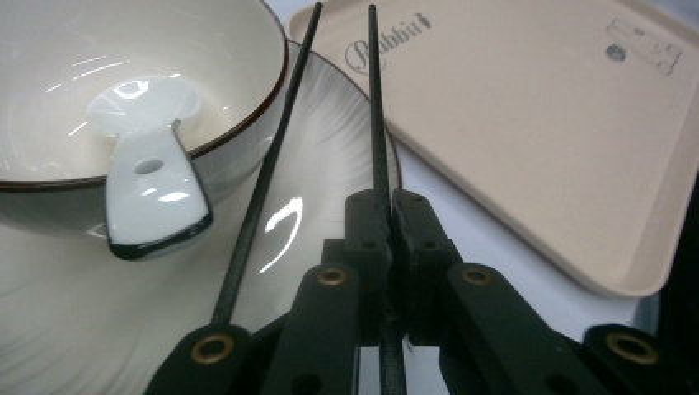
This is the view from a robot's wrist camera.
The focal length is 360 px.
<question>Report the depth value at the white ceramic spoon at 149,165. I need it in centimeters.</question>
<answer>7.5 centimeters</answer>
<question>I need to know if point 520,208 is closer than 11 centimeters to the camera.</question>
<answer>No</answer>
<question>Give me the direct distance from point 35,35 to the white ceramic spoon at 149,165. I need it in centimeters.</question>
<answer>10.6 centimeters</answer>
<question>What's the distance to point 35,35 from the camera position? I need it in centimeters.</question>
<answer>13.0 centimeters</answer>
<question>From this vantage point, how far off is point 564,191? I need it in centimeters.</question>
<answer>21.9 centimeters</answer>
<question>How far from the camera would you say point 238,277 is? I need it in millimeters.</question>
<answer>143 millimeters</answer>
